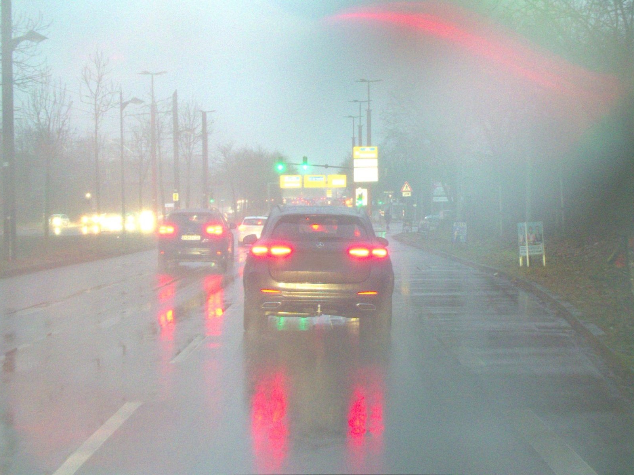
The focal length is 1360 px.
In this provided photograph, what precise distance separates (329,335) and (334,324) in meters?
0.15

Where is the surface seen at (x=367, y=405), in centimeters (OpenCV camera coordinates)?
(59, 197, 1599)

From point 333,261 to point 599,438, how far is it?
13.0 feet

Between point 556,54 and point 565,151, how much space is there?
1198 mm

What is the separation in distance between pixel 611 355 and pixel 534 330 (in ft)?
3.25

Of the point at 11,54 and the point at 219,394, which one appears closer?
the point at 219,394

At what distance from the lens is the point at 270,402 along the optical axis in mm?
15848

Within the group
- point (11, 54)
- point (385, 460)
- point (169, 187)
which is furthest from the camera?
point (169, 187)

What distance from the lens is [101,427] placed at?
9.55m

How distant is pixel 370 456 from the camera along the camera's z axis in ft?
51.8

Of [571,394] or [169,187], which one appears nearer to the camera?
[571,394]

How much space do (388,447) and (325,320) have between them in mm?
1656

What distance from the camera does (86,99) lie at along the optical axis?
42.5 meters

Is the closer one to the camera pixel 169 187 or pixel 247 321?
pixel 247 321

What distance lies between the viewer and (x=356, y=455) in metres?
15.9

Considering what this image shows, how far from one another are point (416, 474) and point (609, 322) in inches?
124

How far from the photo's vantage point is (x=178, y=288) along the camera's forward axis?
52.2ft

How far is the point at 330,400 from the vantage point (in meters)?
15.9

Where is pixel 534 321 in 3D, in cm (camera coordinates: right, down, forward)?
(270, 104, 1677)

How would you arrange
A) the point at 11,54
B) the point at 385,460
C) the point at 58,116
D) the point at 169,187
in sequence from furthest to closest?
1. the point at 169,187
2. the point at 58,116
3. the point at 11,54
4. the point at 385,460

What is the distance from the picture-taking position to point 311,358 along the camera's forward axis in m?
16.0

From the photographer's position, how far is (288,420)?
1583cm

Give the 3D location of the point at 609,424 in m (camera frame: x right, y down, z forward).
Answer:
(3.58, 2.28, 16.56)
